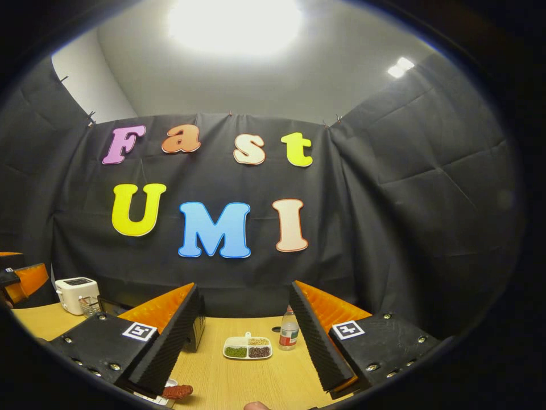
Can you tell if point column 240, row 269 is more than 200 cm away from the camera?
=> no
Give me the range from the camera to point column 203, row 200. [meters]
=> 0.830 m.
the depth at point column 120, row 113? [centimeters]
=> Looks like 149.3 cm.
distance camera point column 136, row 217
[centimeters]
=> 72.4 cm from the camera.
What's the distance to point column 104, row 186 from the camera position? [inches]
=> The depth is 27.6 in.
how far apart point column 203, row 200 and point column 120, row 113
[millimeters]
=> About 2240 mm apart.
